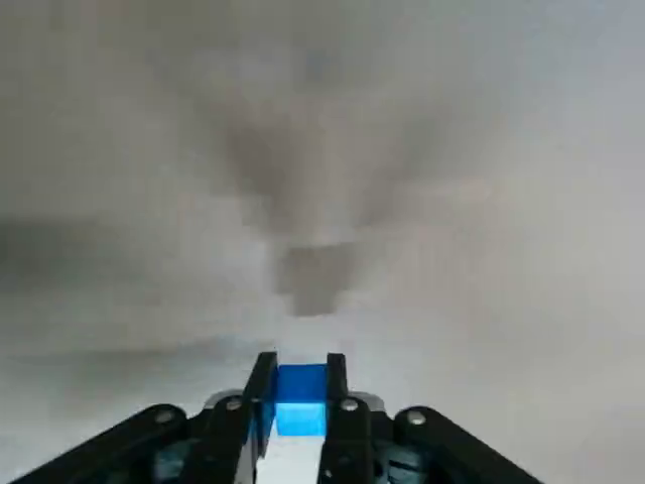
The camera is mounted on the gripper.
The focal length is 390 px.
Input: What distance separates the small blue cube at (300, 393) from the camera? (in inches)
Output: ~5.3 inches
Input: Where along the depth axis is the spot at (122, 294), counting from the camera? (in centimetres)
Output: ~17.1 centimetres
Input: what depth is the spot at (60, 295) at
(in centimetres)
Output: ~17.0 centimetres
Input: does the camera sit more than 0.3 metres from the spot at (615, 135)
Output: No
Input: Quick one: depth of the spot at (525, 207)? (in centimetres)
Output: ~16.5 centimetres
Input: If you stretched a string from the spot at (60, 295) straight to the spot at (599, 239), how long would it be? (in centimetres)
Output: ~24.0 centimetres
